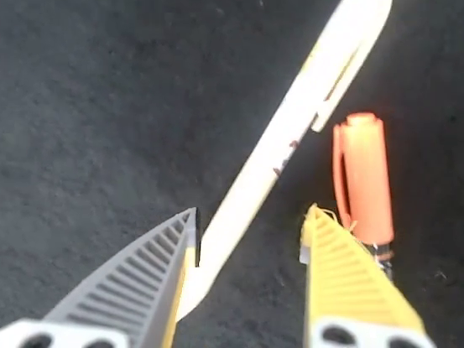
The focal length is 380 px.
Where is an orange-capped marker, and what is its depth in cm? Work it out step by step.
Pixel: (363, 176)
Edges: (354, 113), (367, 247)
Apparent size = √((367 − 354)² + (247 − 113)²) = 135 px
True size ≈ 5.0 cm
Depth = focal length × true size ÷ apparent size = 380 × 5.0 ÷ 135 = 14.1 cm
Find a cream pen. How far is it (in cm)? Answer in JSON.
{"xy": [296, 122], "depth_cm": 13.4}
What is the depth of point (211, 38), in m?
0.130
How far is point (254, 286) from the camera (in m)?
0.153
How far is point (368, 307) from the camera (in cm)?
8.4
